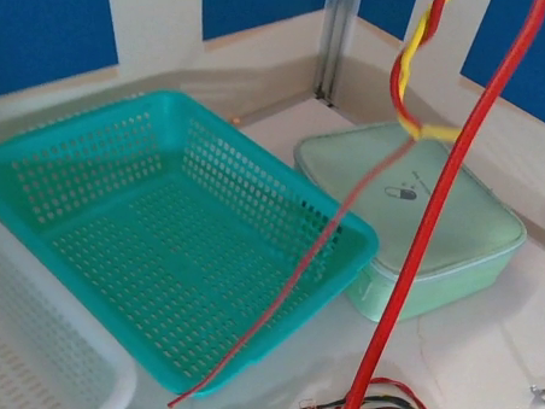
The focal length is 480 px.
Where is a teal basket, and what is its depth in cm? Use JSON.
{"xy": [171, 225], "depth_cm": 58.4}
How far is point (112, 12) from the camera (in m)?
0.520
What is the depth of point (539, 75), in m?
0.657
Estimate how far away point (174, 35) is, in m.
0.597
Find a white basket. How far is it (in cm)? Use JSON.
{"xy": [37, 378], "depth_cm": 43.1}
